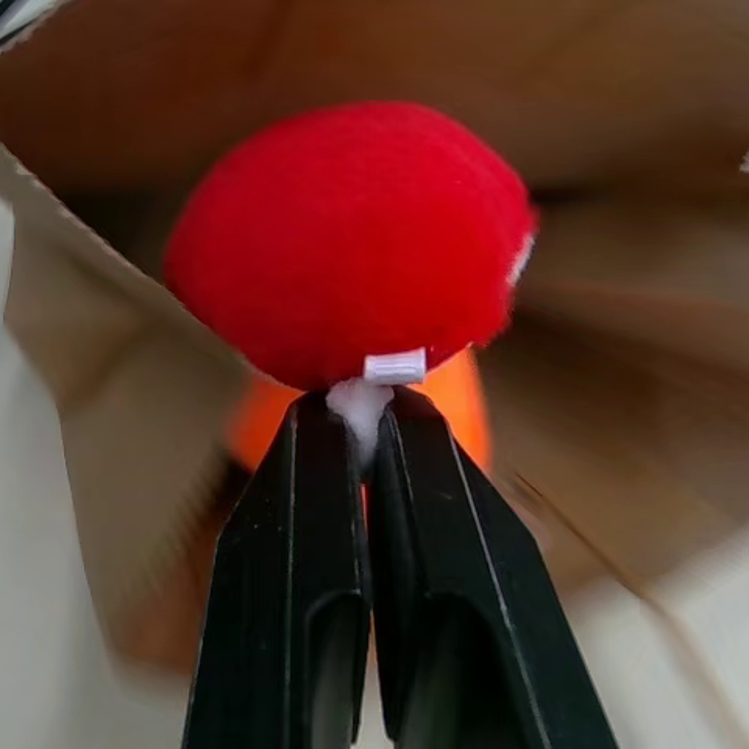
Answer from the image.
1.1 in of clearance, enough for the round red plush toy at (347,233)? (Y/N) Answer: N
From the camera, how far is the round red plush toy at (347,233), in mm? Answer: I'd estimate 83 mm.
